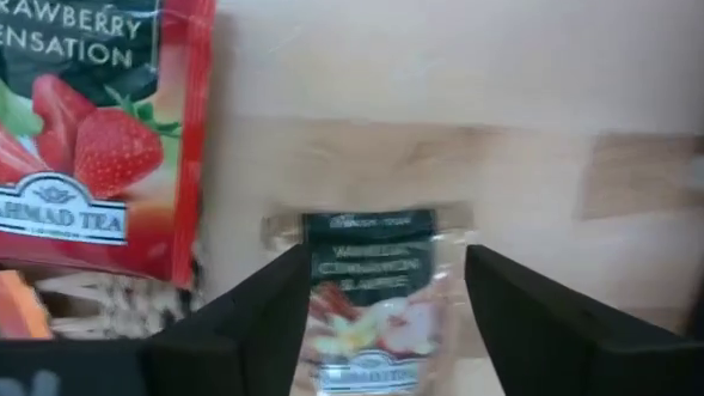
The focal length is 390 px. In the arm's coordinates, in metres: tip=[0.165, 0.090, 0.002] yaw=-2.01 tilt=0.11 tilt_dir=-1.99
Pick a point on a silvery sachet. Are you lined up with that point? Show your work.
Silvery sachet: pixel (374, 297)
Where the gripper would land: (383, 241)
Error right in the image: about -0.003 m
Error up in the image: about -0.018 m
Image right, in the arm's axes = (cos(yaw), sin(yaw)) = (cos(-2.01), sin(-2.01)) = (-0.425, -0.905)
Image up, in the arm's axes = (-sin(yaw), cos(yaw)) = (0.905, -0.425)
Move = error right * image right + error up * image up = -0.003 * (-0.425, -0.905) + (-0.018) * (0.905, -0.425) = (-0.015, 0.010) m
Goal = tip + move = (0.165, 0.090) + (-0.015, 0.010) = (0.150, 0.100) m
Length of the move = sqrt((-0.015)^2 + 0.010^2) = 0.018 m
Lined up (within 0.02 m)? 0.018 < 0.02, so yes
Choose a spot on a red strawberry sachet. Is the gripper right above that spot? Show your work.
Red strawberry sachet: pixel (75, 129)
Where the gripper would land: (383, 241)
Error right in the image: about -0.078 m
Error up in the image: about 0.036 m
Image right, in the arm's axes = (cos(yaw), sin(yaw)) = (cos(-2.01), sin(-2.01)) = (-0.425, -0.905)
Image up, in the arm's axes = (-sin(yaw), cos(yaw)) = (0.905, -0.425)
Move = error right * image right + error up * image up = -0.078 * (-0.425, -0.905) + 0.036 * (0.905, -0.425) = (0.066, 0.055) m
Goal = tip + move = (0.165, 0.090) + (0.066, 0.055) = (0.231, 0.145) m
Length of the move = sqrt(0.066^2 + 0.055^2) = 0.086 m
Lined up (within 0.02 m)? 0.086 >= 0.02, so no
